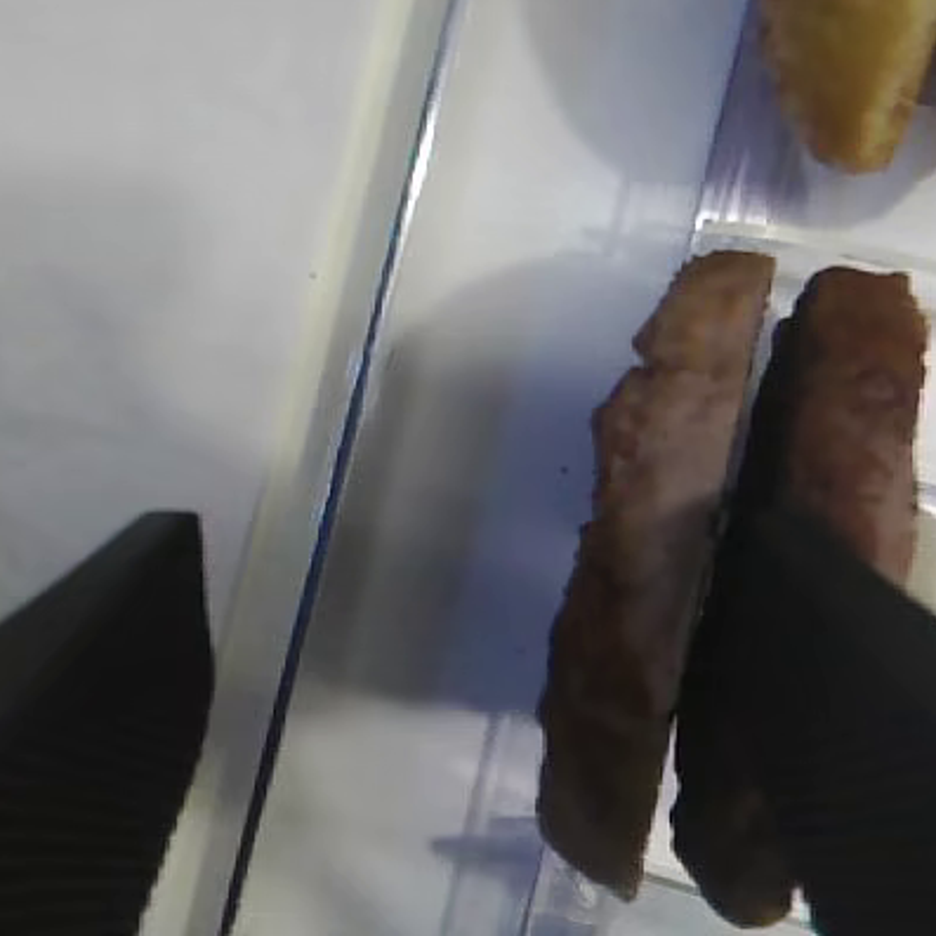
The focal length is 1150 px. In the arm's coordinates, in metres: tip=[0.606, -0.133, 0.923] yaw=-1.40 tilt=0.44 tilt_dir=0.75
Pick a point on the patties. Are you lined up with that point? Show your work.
Patties: pixel (727, 569)
Where the gripper would land: (610, 454)
Offset right in the image ≈ 0.025 m
Offset up in the image ≈ -0.002 m
Image right, in the arm's axes = (cos(yaw), sin(yaw)) = (cos(-1.40), sin(-1.40)) = (0.170, -0.985)
Image up, in the arm's axes = (-sin(yaw), cos(yaw)) = (0.985, 0.170)
Move = offset right · image right + offset up · image up = 0.025 · (0.170, -0.985) + (-0.002) · (0.985, 0.170) = (0.002, -0.025) m
Goal = tip + move = (0.606, -0.133) + (0.002, -0.025) = (0.608, -0.158) m
Distance to move = √(0.002² + (-0.025)²) = 0.025 m
Lined up (within 0.02 m)? 0.025 ≥ 0.02, so no
